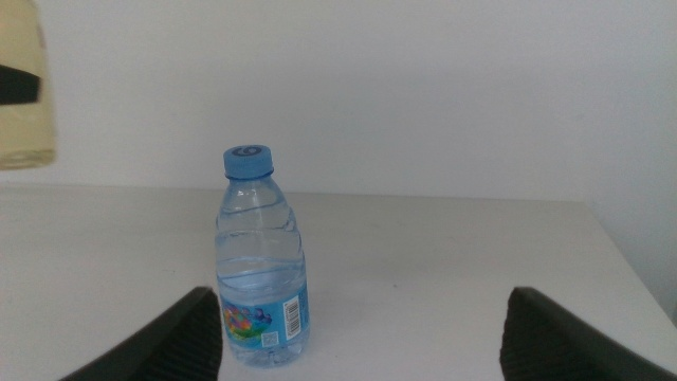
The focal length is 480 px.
- lens-to-point x=397, y=38 distance: 0.572 m.
- lens-to-point x=500, y=64 distance: 0.567 m.
- lens-to-point x=358, y=258 distance: 0.501 m.
- lens-to-point x=140, y=65 distance: 0.638 m.
- lens-to-point x=499, y=107 distance: 0.587 m.
- lens-to-point x=160, y=191 distance: 0.679 m.
- depth reading for point x=481, y=243: 0.526 m.
- line length point x=358, y=258 to point x=140, y=65: 0.394 m.
